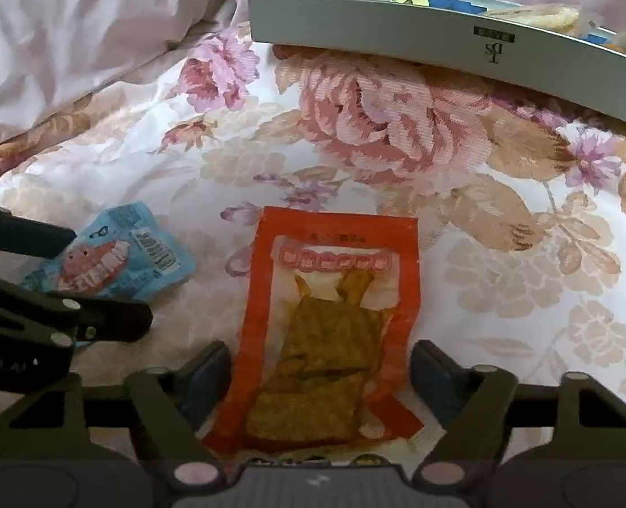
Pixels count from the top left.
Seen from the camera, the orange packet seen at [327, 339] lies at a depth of 0.142 metres.
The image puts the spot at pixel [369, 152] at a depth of 0.267 metres.
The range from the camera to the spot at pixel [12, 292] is 0.107 metres.
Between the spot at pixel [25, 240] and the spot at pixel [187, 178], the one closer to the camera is the spot at pixel [25, 240].
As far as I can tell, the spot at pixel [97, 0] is 0.302 metres from the camera.
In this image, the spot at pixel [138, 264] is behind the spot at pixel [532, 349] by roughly 0.034 metres.
